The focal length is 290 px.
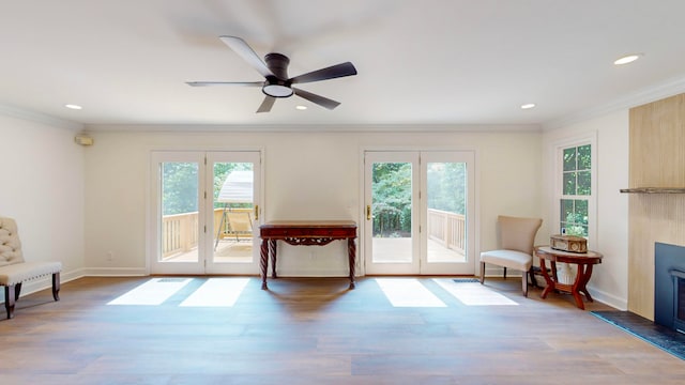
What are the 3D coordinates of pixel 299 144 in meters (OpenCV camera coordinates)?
(-0.64, -0.71, 4.27)

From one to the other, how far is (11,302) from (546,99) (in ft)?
19.1

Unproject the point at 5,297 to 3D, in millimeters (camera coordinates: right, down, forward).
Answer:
(-3226, 1010, 2760)

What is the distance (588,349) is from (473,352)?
941 millimetres

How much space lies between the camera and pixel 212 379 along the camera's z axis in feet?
6.49

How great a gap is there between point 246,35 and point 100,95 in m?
2.18

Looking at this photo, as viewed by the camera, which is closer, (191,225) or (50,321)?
(50,321)

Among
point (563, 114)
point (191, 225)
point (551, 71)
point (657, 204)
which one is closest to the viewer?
point (551, 71)

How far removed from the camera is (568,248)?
322 cm

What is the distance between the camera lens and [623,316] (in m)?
2.91

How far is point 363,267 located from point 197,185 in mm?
2750

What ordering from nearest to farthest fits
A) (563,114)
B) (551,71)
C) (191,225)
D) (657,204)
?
(551,71) < (657,204) < (563,114) < (191,225)

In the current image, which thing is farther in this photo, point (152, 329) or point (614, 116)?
point (614, 116)

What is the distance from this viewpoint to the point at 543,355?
7.38 feet

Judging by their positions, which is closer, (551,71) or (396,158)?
(551,71)

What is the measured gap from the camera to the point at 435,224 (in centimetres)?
432

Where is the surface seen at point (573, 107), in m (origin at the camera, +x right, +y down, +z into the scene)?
(2.66, -0.98, 3.32)

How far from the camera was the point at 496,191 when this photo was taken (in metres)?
4.26

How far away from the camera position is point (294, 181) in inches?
168

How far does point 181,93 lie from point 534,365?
12.6 ft

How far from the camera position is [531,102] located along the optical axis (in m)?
3.13

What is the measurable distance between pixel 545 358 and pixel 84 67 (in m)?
4.24

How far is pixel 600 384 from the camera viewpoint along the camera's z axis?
1.92 meters
